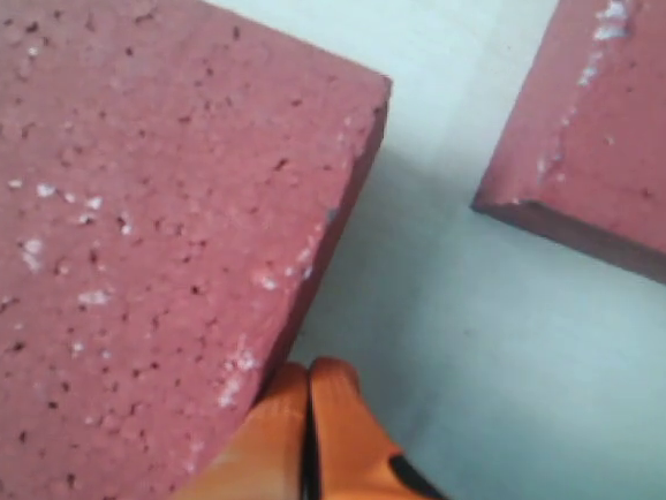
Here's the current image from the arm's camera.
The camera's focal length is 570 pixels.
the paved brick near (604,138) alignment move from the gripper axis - right by 54 mm; up by 55 mm
